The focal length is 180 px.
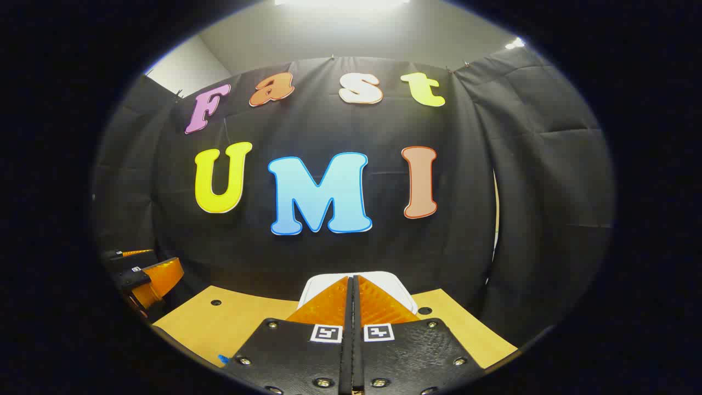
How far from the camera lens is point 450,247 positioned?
2.112 feet

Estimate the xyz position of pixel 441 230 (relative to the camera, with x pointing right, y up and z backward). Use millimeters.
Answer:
(364, -127, -642)

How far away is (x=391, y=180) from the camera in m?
0.603

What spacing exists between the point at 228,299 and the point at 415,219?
35.43 inches

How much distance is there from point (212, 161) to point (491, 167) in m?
1.160

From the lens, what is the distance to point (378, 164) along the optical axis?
1.960ft

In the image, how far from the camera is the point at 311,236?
1.925 ft

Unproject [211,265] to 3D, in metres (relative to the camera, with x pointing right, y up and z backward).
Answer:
(-0.632, -0.324, -0.552)

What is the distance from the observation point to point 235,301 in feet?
1.701

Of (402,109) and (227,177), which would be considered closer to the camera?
(227,177)

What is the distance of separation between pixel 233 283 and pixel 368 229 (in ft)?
2.195

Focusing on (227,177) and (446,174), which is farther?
(446,174)

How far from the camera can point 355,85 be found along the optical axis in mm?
607

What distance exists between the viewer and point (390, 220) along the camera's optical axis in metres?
0.612

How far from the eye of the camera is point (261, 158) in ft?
1.852

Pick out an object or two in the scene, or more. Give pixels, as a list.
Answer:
- white bin (397, 290)
- wooden tabletop (242, 323)

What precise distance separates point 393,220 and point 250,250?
55.7 centimetres
